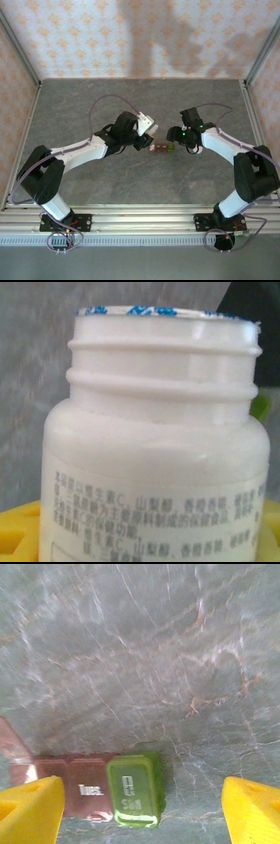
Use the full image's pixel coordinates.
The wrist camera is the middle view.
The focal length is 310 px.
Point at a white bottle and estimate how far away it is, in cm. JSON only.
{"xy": [158, 461], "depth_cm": 4.9}
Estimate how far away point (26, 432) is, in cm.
22.5
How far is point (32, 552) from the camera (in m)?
0.062
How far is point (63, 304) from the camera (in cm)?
27.5
